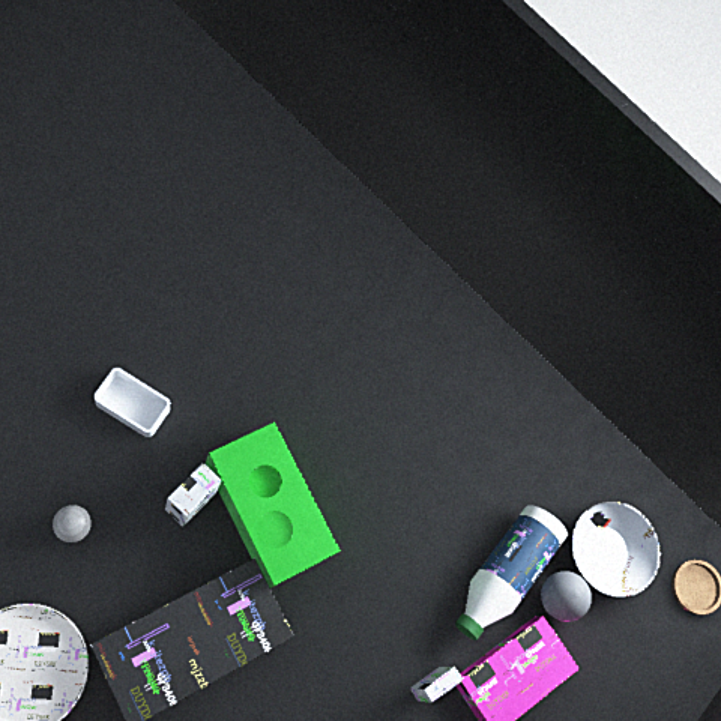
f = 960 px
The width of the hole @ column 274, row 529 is 1.6 in.
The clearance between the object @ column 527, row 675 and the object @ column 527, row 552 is 0.9 in.
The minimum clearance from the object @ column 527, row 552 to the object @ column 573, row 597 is 0.5 in.
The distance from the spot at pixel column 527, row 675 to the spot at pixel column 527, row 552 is 5.4 in.
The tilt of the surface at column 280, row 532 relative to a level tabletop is 0°.
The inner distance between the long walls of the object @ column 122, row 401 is 1.6 in.
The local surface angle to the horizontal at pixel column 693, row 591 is 0°.
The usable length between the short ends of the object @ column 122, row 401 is 2.8 in.
